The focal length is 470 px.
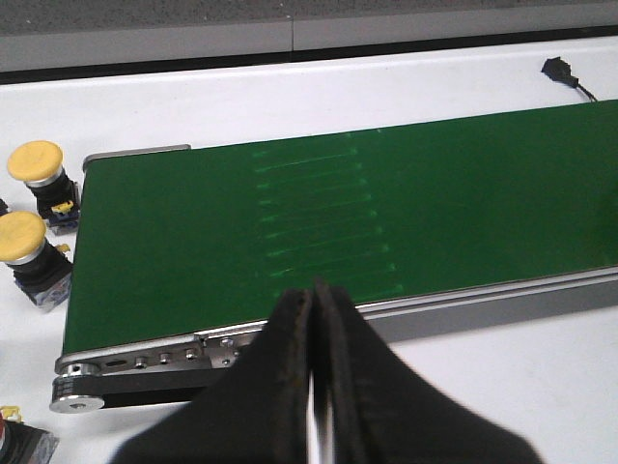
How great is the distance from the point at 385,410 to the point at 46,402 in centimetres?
33.2

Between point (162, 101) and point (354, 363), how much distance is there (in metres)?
0.471

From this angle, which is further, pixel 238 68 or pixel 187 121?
pixel 238 68

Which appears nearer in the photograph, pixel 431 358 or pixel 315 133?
pixel 431 358

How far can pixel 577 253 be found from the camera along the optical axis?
1.041 feet

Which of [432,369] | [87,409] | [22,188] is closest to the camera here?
[87,409]

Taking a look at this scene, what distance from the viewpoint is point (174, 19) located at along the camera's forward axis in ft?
1.588

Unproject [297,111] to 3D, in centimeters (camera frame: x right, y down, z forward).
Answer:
(-1.3, -10.4, 49.6)

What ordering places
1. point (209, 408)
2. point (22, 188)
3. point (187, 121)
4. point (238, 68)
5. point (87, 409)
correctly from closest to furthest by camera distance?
point (209, 408), point (87, 409), point (22, 188), point (187, 121), point (238, 68)

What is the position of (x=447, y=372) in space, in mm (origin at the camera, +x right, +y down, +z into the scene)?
(98, 115, 340)

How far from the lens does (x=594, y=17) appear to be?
1.847ft

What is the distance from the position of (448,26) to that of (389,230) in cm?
33.1

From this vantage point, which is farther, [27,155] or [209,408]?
[27,155]

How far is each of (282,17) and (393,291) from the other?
33.7cm

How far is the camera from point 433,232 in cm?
32.5

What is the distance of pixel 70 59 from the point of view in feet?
1.663

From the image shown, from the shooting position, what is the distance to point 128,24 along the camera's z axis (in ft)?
1.574

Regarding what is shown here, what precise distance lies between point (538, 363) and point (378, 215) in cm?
15.9

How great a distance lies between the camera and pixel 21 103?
0.490 metres

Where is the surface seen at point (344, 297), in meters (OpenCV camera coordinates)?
(0.008, 0.020, 0.109)

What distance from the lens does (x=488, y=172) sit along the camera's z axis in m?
0.358

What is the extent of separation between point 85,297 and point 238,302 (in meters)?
0.094

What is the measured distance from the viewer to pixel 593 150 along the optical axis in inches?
14.68
